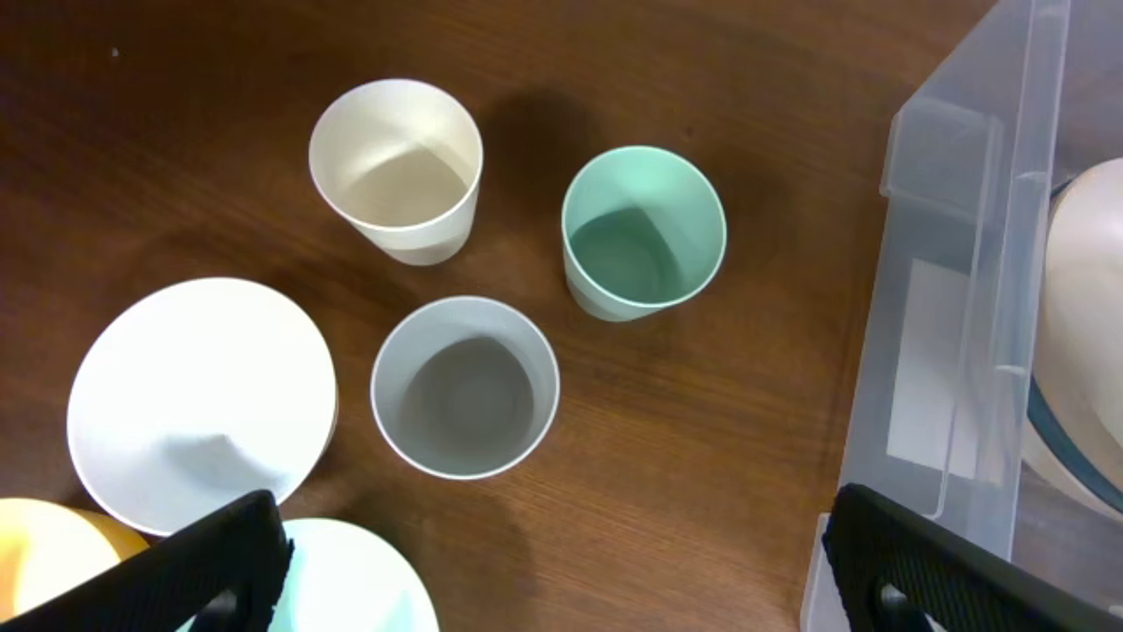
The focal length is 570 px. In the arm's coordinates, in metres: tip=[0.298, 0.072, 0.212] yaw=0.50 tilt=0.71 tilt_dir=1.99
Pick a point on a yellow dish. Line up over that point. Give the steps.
Yellow dish: pixel (44, 562)
Where the gripper would land: (532, 480)
Offset right in the picture ~ -0.240 m
Offset up in the picture ~ -0.042 m
Picture right, in the arm's axes = (cos(yaw), sin(yaw)) = (cos(0.50), sin(0.50)) = (0.878, 0.479)
Picture up, in the arm's axes = (-sin(yaw), cos(yaw)) = (-0.479, 0.878)
Move = offset right * picture right + offset up * picture up = -0.240 * (0.878, 0.479) + (-0.042) * (-0.479, 0.878) = (-0.191, -0.152) m
Target = tip + move = (0.298, 0.072) + (-0.191, -0.152) = (0.107, -0.080) m
Length of the move = sqrt((-0.191)**2 + (-0.152)**2) = 0.244 m
Lined up already (within 0.02 m)? 0.244 >= 0.02, so no
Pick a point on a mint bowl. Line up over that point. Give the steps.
Mint bowl: pixel (360, 580)
Where the gripper would land: (532, 480)
Offset right in the picture ~ -0.088 m
Offset up in the picture ~ -0.051 m
Picture right, in the arm's axes = (cos(yaw), sin(yaw)) = (cos(0.50), sin(0.50)) = (0.878, 0.479)
Picture up, in the arm's axes = (-sin(yaw), cos(yaw)) = (-0.479, 0.878)
Move = offset right * picture right + offset up * picture up = -0.088 * (0.878, 0.479) + (-0.051) * (-0.479, 0.878) = (-0.053, -0.087) m
Target = tip + move = (0.298, 0.072) + (-0.053, -0.087) = (0.245, -0.015) m
Length of the move = sqrt((-0.053)**2 + (-0.087)**2) = 0.102 m
Lined up already (within 0.02 m)? 0.102 >= 0.02, so no
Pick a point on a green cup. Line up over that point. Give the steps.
Green cup: pixel (644, 232)
Where the gripper would land: (532, 480)
Offset right in the picture ~ 0.062 m
Offset up in the picture ~ 0.142 m
Picture right, in the arm's axes = (cos(yaw), sin(yaw)) = (cos(0.50), sin(0.50)) = (0.878, 0.479)
Picture up, in the arm's axes = (-sin(yaw), cos(yaw)) = (-0.479, 0.878)
Move = offset right * picture right + offset up * picture up = 0.062 * (0.878, 0.479) + 0.142 * (-0.479, 0.878) = (-0.014, 0.154) m
Target = tip + move = (0.298, 0.072) + (-0.014, 0.154) = (0.284, 0.226) m
Length of the move = sqrt((-0.014)**2 + 0.154**2) = 0.155 m
Lined up already (within 0.02 m)? 0.155 >= 0.02, so no
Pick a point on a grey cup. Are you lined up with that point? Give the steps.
Grey cup: pixel (465, 387)
Where the gripper would land: (532, 480)
Offset right in the picture ~ -0.039 m
Offset up in the picture ~ 0.050 m
Picture right, in the arm's axes = (cos(yaw), sin(yaw)) = (cos(0.50), sin(0.50)) = (0.878, 0.479)
Picture up, in the arm's axes = (-sin(yaw), cos(yaw)) = (-0.479, 0.878)
Move = offset right * picture right + offset up * picture up = -0.039 * (0.878, 0.479) + 0.050 * (-0.479, 0.878) = (-0.058, 0.025) m
Target = tip + move = (0.298, 0.072) + (-0.058, 0.025) = (0.240, 0.097) m
Length of the move = sqrt((-0.058)**2 + 0.025**2) = 0.063 m
Lined up (within 0.02 m)? 0.063 >= 0.02, so no
